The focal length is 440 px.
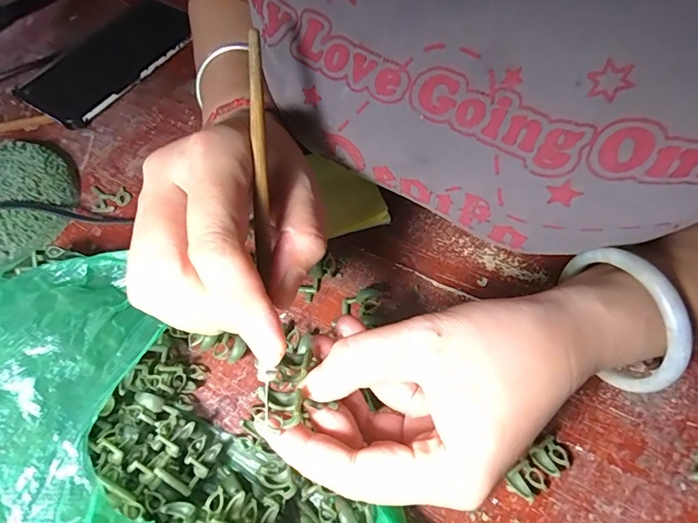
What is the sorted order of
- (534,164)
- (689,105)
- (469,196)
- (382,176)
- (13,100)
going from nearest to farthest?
(689,105), (534,164), (469,196), (382,176), (13,100)

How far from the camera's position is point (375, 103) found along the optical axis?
0.673 feet

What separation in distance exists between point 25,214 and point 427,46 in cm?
29.7

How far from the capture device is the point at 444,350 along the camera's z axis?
16.3 centimetres

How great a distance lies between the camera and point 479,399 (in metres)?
0.16

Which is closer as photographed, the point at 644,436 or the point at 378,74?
the point at 378,74

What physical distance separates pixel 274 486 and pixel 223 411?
0.06 metres

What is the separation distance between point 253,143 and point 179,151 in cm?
2.8

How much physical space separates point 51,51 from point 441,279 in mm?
430

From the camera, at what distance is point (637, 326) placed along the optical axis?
181 millimetres

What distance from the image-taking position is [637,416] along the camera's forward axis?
246 millimetres

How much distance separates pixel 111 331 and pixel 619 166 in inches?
9.55

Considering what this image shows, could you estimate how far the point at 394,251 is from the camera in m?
0.30

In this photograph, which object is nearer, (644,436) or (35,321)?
(35,321)

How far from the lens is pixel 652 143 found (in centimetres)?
15.8

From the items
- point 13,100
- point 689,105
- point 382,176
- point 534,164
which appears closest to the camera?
point 689,105

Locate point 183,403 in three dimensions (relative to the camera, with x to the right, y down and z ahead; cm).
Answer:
(-10.0, 8.6, 26.4)

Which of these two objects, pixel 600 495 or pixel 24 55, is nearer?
pixel 600 495

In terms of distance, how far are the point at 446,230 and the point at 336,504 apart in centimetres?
18.5

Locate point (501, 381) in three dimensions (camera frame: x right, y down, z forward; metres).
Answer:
(0.056, 0.044, 0.159)

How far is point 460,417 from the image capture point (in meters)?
0.16

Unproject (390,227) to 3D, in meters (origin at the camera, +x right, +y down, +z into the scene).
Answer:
(0.030, -0.024, 0.311)

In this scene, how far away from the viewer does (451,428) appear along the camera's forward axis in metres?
0.16
